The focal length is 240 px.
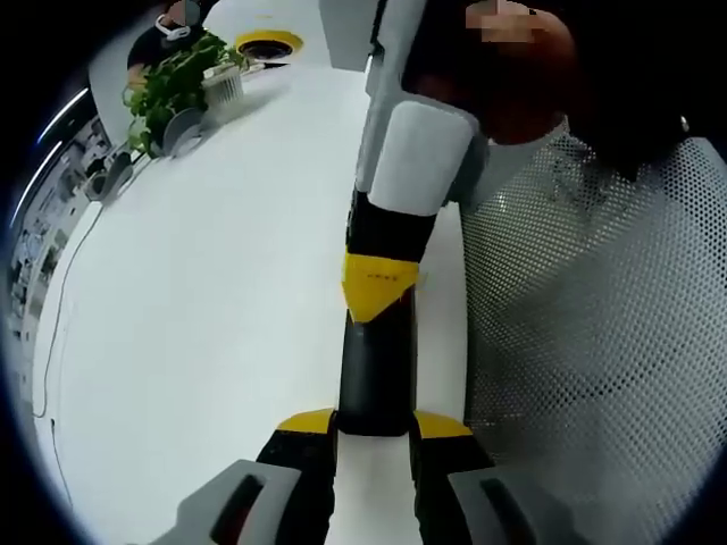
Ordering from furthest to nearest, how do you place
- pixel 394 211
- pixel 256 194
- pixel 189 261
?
pixel 256 194
pixel 189 261
pixel 394 211

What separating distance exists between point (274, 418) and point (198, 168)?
1.166 ft

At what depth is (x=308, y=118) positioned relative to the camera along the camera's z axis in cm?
29.8

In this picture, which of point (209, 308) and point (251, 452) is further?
point (209, 308)

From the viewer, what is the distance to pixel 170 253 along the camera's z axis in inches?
6.94

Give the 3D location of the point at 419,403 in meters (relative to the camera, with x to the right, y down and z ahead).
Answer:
(0.025, 0.063, 0.123)

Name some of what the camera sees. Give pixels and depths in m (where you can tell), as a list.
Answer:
- white table [205, 283]: 0.160 m
- black remote control [375, 375]: 0.111 m
- potted plant [182, 86]
- thin cable [52, 342]

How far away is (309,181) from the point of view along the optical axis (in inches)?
8.37

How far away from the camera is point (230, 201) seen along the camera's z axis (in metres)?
0.20

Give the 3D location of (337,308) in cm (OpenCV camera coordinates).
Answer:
(-2.4, 1.1, 15.1)

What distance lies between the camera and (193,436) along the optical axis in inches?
4.16

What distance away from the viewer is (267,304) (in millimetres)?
152

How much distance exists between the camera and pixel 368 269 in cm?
8.5

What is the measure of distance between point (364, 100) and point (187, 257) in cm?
38.7

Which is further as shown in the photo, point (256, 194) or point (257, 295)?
point (256, 194)

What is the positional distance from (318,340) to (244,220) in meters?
0.14

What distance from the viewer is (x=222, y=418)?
11.5 centimetres

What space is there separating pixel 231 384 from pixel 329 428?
3.34 inches
